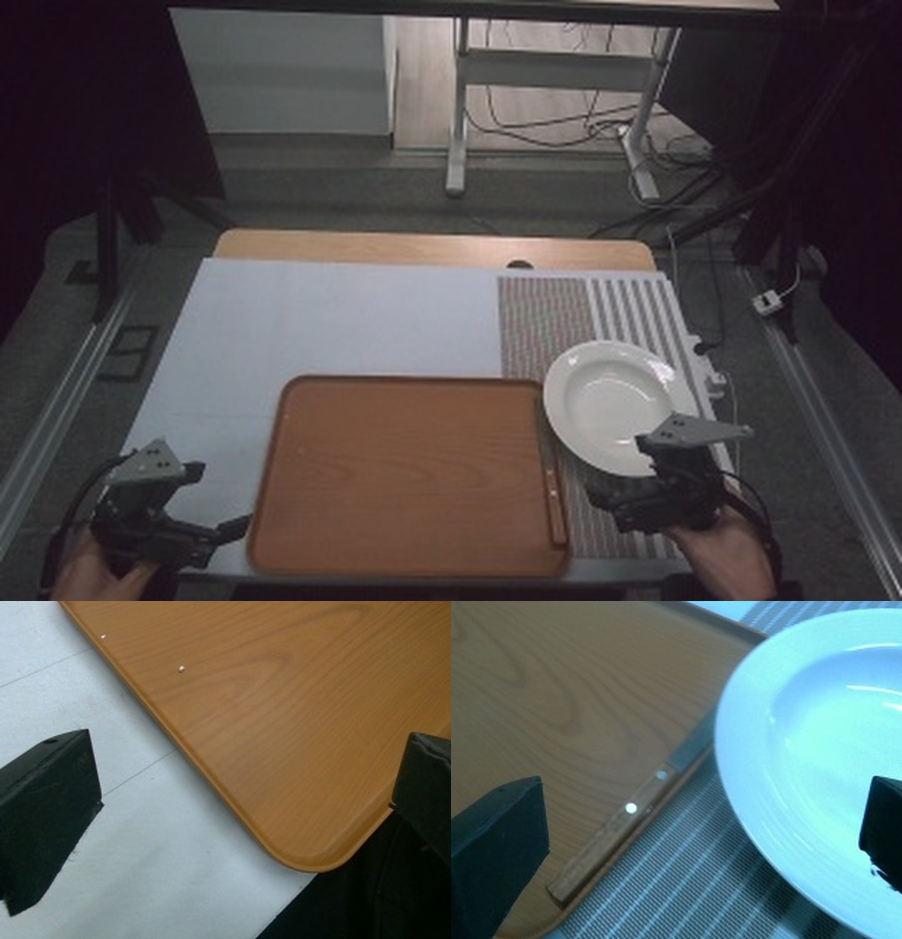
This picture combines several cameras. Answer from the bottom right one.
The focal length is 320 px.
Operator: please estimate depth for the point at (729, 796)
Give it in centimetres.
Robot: 16.2 cm
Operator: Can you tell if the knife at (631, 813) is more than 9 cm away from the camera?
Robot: yes
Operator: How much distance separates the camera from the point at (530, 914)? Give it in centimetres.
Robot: 17.3 cm
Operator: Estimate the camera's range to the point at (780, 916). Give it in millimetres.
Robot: 164 mm
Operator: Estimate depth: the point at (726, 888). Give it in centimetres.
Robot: 17.2 cm
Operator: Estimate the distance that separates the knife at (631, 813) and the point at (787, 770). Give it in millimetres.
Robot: 98 mm
